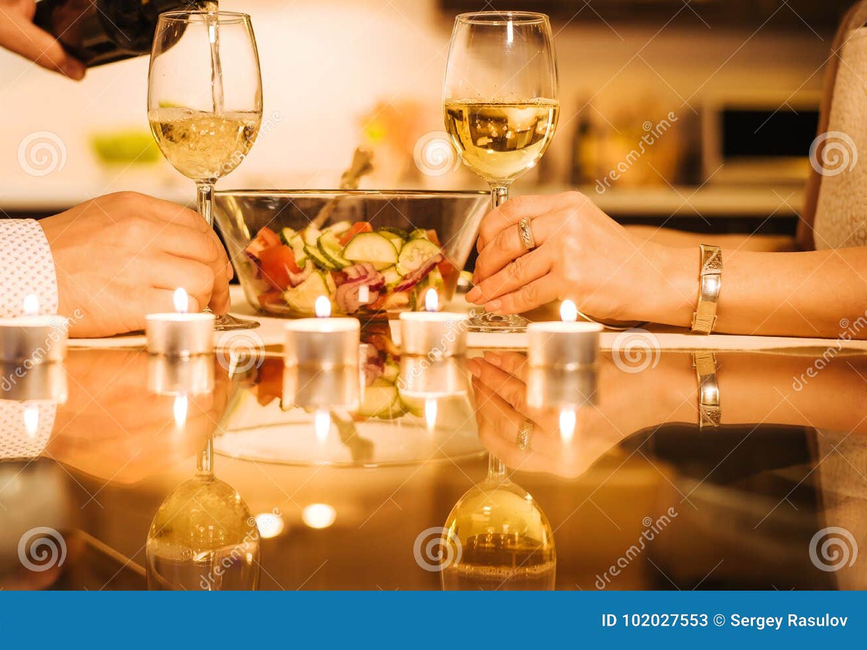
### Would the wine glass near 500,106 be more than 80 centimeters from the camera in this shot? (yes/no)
yes

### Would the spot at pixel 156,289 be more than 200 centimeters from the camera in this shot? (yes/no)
no

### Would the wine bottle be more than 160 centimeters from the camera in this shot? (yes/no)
no

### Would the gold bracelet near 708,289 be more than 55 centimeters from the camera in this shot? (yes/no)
yes

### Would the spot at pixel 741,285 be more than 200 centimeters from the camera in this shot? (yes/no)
no

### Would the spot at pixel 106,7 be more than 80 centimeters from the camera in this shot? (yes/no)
yes

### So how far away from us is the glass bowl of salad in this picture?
approx. 95.7 centimeters

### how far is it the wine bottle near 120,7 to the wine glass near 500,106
approx. 33.6 centimeters

